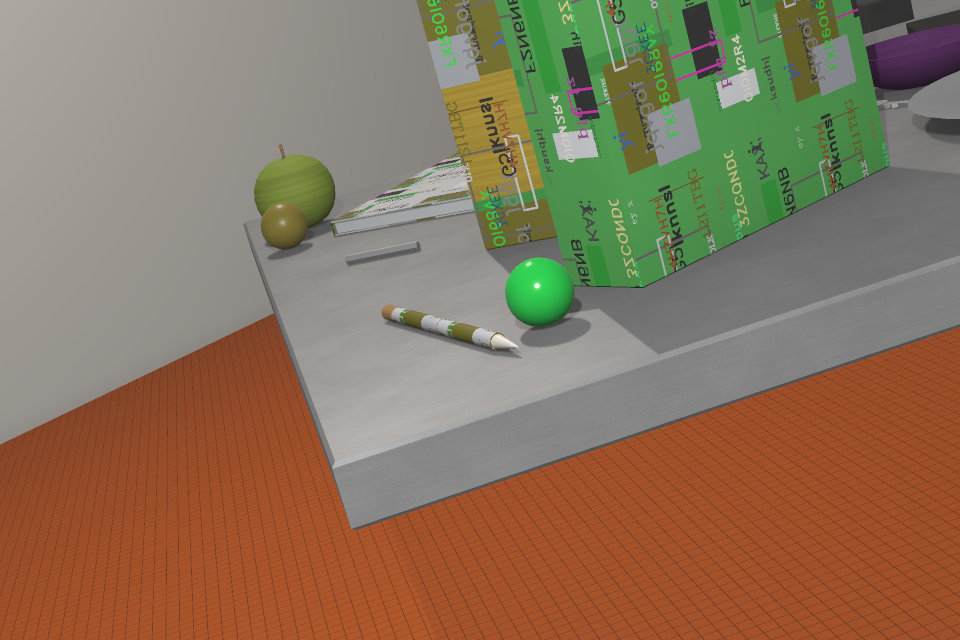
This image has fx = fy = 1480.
Prompt: From the camera's viewpoint, is the spot at pixel <302, 42> closer in than the spot at pixel <594, 309>?
Response: no

Prompt: Where along the depth axis is the spot at pixel <407, 96>, counting from the camera? Use meters.
Response: around 4.83 m

Prompt: Compared with the ball at <539, 292>, is the spot at pixel <872, 6> closer to the camera?
Response: no

Prompt: does the camera sit more than 0.4 m from the pen at <448, 328>
Response: yes

